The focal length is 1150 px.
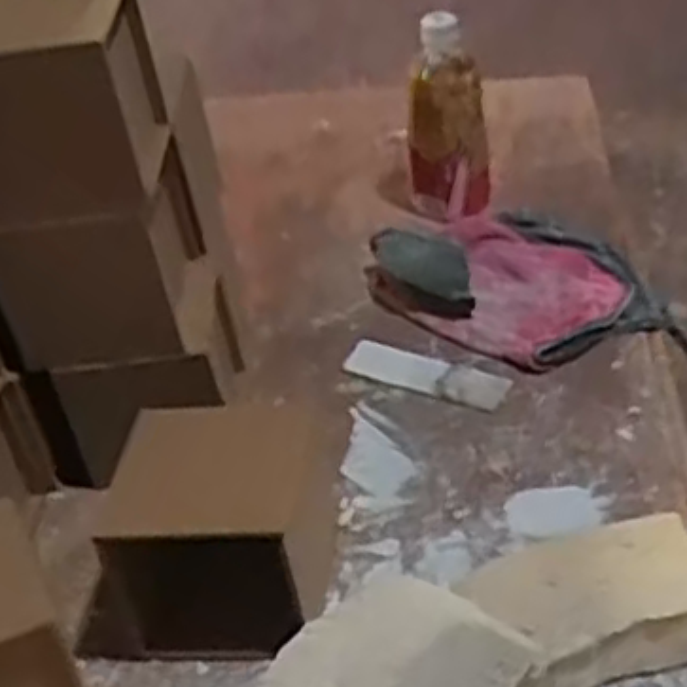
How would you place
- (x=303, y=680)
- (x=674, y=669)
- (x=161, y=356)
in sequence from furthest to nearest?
(x=161, y=356) → (x=674, y=669) → (x=303, y=680)

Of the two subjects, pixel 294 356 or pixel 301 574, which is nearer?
pixel 301 574

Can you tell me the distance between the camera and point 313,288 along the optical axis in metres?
1.01

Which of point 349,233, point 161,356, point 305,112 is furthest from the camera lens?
point 305,112

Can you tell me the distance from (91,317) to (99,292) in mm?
21

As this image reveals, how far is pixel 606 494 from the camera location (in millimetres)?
764

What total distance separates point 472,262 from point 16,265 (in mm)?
386

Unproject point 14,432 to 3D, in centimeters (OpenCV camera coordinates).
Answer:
(-23.2, 6.3, 82.7)

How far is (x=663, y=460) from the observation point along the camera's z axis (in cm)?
78.2

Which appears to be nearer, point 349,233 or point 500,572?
point 500,572

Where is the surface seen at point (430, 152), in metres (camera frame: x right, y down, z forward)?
(0.080, -0.176, 1.051)

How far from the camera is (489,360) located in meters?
0.90

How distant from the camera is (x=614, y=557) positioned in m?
0.66

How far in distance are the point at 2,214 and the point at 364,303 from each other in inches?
13.53

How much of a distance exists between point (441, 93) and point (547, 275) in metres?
0.18

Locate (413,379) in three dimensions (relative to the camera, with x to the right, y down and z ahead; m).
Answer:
(0.055, 0.028, 0.893)

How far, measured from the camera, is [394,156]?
1.19 m

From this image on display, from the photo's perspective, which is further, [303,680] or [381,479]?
[381,479]

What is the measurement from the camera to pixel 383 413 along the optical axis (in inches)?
34.46

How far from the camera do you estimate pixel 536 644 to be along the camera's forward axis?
0.61 meters

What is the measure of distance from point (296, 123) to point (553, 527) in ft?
2.28

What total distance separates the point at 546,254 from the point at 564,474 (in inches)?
9.80

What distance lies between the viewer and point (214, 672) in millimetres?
706
